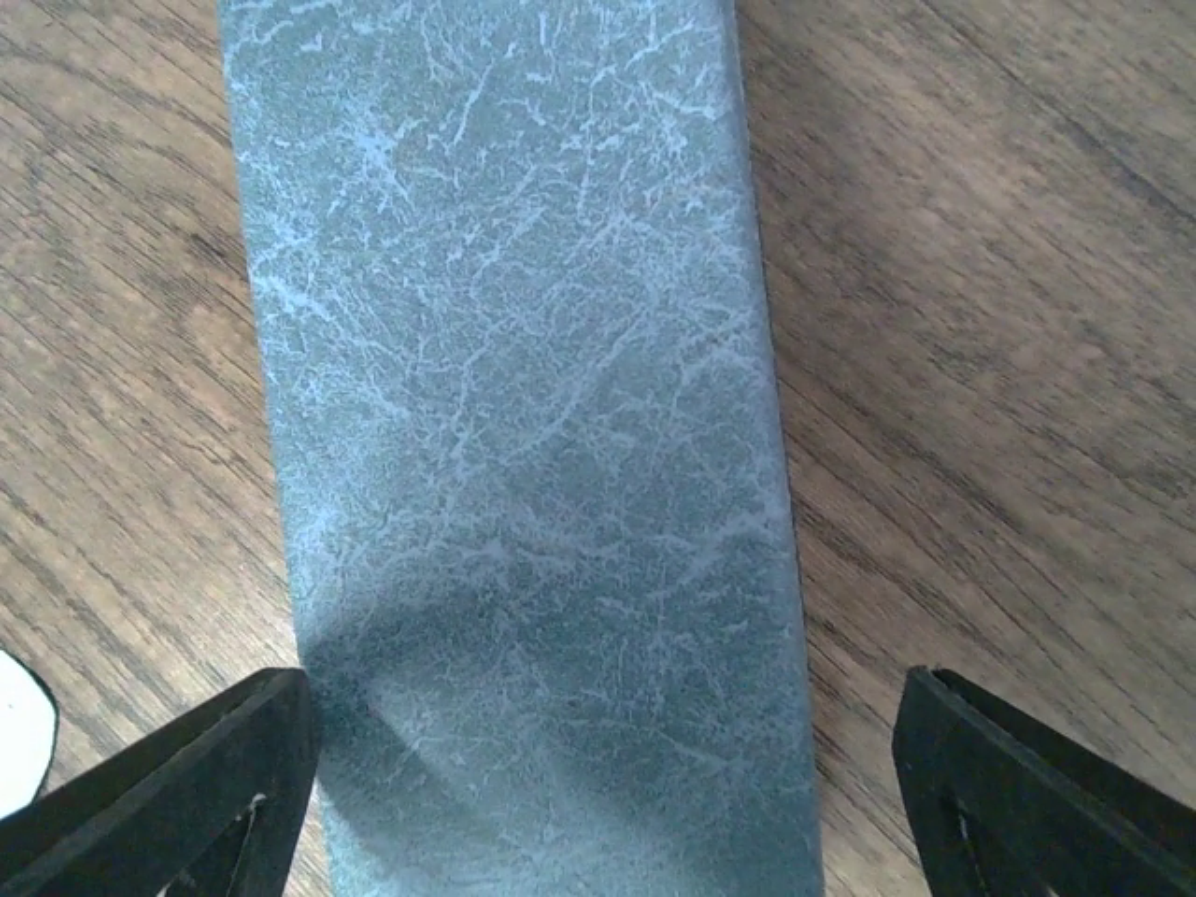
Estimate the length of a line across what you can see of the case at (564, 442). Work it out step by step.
Physical span ≈ 6.4 cm
Opposite edges: (277, 476), (778, 418)
Span in pixels = √((778 - 277)² + (476 - 418)²) = 504 px
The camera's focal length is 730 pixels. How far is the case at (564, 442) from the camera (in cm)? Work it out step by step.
Depth = focal length × physical span / span in pixels = 730 × 6.4 / 504 = 9.3 cm
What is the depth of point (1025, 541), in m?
0.11
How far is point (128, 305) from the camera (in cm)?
13.9
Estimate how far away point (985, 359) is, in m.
0.11
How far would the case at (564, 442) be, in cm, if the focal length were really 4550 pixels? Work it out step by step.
Depth = focal length × physical span / span in pixels = 4550 × 6.4 / 504 = 57.8 cm
